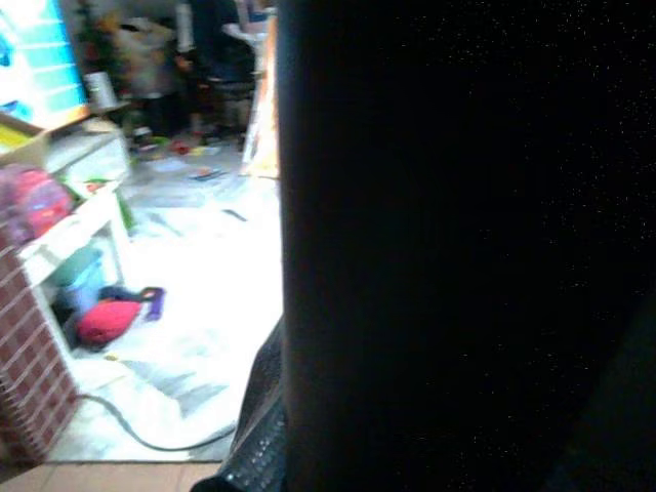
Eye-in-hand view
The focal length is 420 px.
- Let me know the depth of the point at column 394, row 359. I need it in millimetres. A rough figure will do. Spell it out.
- Sixty-seven millimetres
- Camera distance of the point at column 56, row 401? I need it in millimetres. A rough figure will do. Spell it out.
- Nine hundred sixty-three millimetres
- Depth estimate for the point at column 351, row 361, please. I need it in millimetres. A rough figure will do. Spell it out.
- Sixty-seven millimetres
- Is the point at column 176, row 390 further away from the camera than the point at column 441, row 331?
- Yes
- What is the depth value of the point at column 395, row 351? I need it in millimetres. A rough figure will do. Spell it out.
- Sixty-six millimetres
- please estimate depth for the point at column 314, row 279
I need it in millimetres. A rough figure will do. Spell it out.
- Sixty-one millimetres
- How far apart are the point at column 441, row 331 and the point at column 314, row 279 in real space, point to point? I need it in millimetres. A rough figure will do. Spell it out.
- Twenty-two millimetres
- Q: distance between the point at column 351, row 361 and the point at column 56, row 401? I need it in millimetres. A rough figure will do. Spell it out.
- One thousand one hundred fifty-one millimetres
